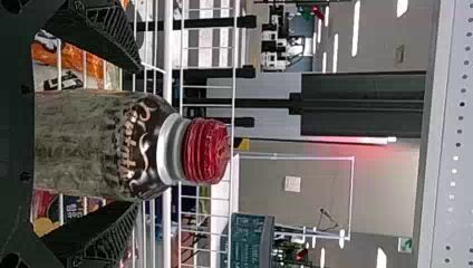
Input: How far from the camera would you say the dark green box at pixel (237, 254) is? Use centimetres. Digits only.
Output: 116.7
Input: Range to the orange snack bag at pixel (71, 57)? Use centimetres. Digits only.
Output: 32.5
